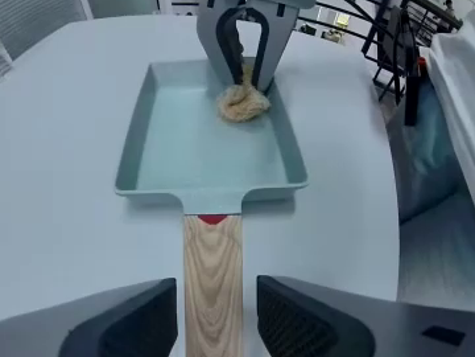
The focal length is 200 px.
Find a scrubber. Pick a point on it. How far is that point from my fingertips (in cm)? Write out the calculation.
Where the fingertips would meet: at (232, 271), depth ≈ 11.0 cm
Scrubber: at (243, 103), depth ≈ 20.0 cm
Forward = object depth - fingertip depth = 20.0 - 11.0 = 9.0 cm
Right of the fingertips ≈ 1.8 cm
Down from the fingertips ≈ -13.4 cm
Straight-line distance = sqrt(forward^2 + right^2 + down^2) = sqrt(9.0^2 + 1.8^2 + (-13.4)^2) = 16.2 cm
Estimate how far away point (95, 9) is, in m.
1.451
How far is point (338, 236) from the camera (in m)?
0.162
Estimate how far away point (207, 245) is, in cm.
11.4
